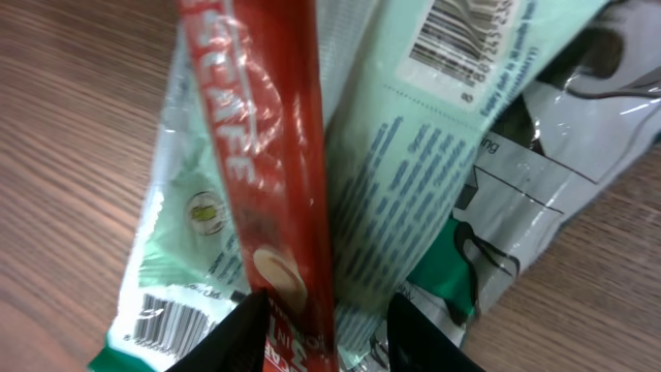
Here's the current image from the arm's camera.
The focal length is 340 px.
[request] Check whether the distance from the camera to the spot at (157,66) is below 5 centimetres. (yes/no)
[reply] no
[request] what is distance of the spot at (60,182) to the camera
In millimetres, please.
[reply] Approximately 159 millimetres.
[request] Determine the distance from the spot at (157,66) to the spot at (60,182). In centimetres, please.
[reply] Somewhere around 8.5 centimetres.
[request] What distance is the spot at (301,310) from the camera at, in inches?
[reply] 3.2 inches or so.
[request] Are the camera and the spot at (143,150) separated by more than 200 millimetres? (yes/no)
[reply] no
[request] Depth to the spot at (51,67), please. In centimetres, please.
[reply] Maybe 14.1 centimetres.
